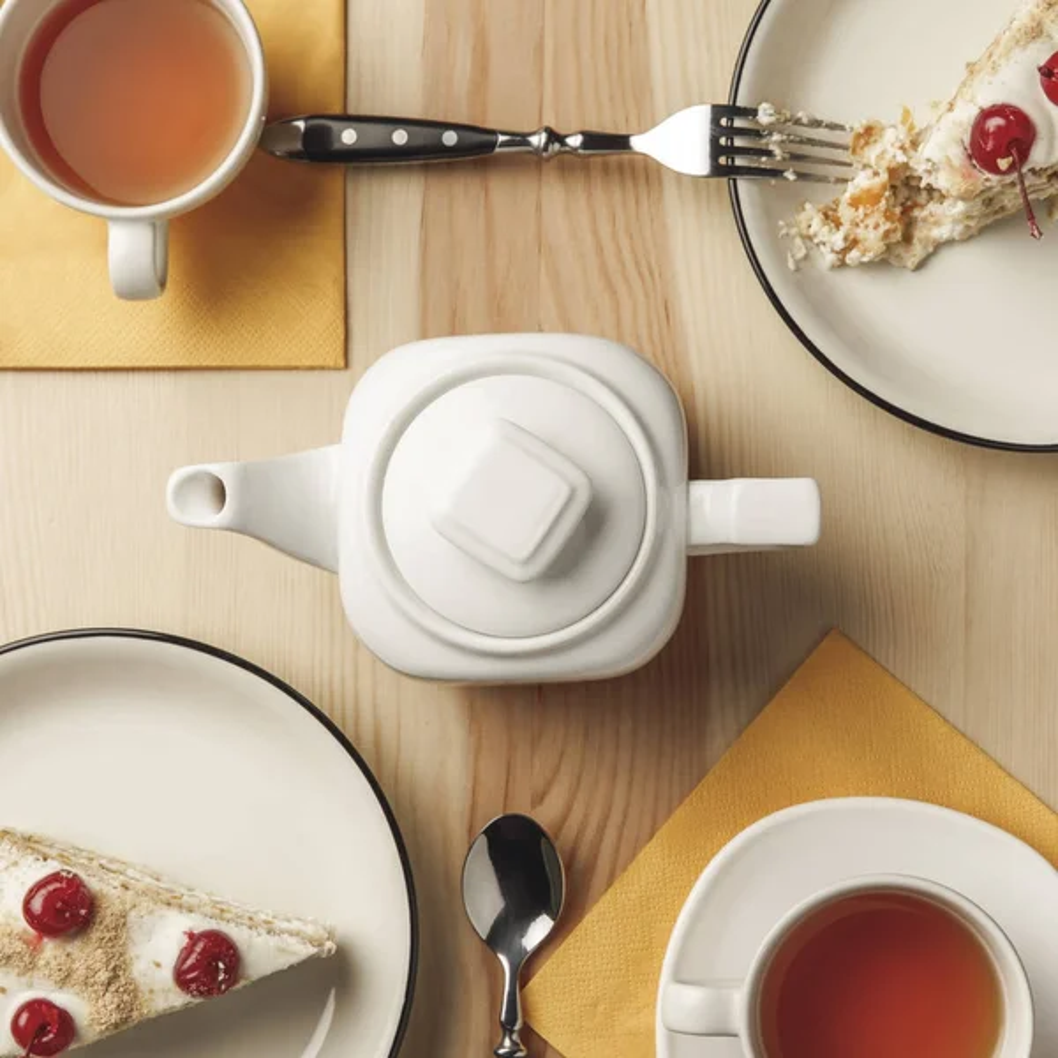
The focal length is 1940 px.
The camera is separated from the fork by 671 mm.
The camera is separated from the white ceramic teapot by 537 mm.
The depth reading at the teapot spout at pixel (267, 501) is 575 mm.
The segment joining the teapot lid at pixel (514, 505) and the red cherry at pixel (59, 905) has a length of 244 mm.
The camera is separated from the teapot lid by 537 mm.
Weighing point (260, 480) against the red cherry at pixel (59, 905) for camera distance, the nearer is point (260, 480).
